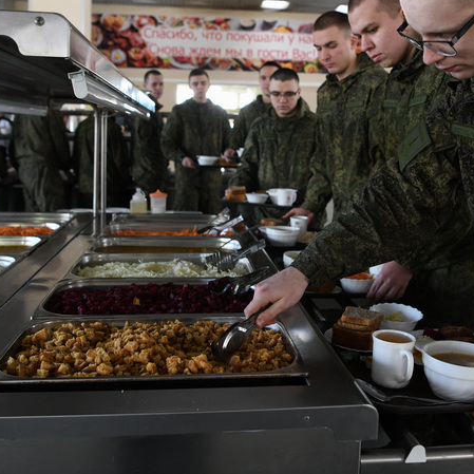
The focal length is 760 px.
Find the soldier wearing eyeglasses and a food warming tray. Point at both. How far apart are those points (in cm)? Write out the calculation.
Soldier wearing eyeglasses: at (280, 144), depth ~ 385.9 cm
Food warming tray: at (143, 381), depth ~ 123.8 cm
Offset across the image ~ 63.3 cm
Depth offset = 385.9 - 123.8 = 262.1 cm
Total distance = sqrt(offset across the image**2 + depth offset**2) = sqrt(63.3**2 + 262.1**2) = 269.6 cm
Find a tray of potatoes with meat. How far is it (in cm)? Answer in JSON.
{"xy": [139, 353], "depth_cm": 131.9}
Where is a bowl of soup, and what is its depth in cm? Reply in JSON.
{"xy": [460, 368], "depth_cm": 120.2}
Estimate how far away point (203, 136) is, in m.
5.163
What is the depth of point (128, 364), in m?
1.291
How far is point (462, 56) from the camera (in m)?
1.338
